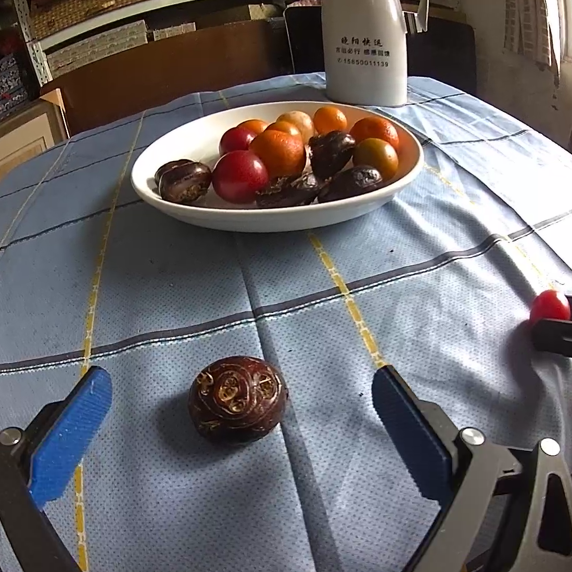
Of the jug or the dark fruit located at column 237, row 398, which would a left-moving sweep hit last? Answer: The dark fruit
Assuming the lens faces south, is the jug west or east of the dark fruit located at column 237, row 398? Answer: West
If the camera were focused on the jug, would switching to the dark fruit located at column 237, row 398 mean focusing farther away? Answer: No
